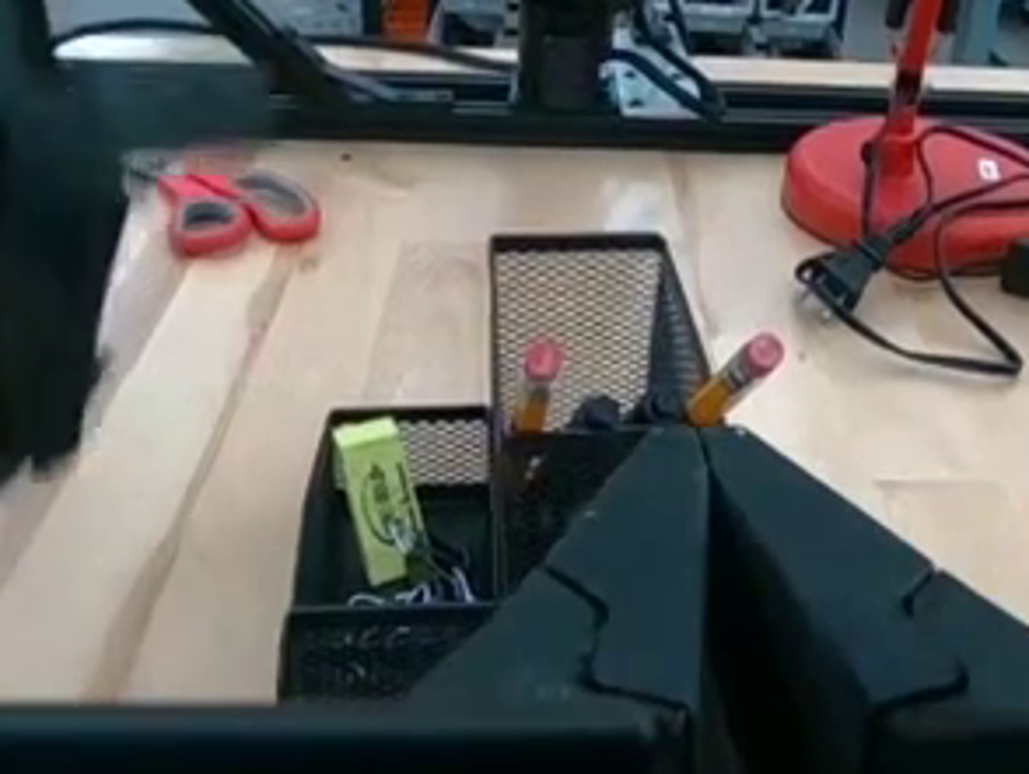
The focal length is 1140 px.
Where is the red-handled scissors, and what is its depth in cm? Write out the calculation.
Pixel: (232, 204)
Edge pixels: (174, 215), (317, 209)
Span in pixels = sqrt((317 - 174)**2 + (215 - 209)**2) = 143 px
Real span ~ 6.8 cm
Distance from the camera = focal length * real span / span in pixels = 1140 * 6.8 / 143 = 54.2 cm
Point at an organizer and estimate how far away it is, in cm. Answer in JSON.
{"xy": [362, 653], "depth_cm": 27.3}
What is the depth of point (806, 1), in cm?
217.7
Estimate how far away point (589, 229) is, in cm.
57.5
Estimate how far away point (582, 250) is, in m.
0.336
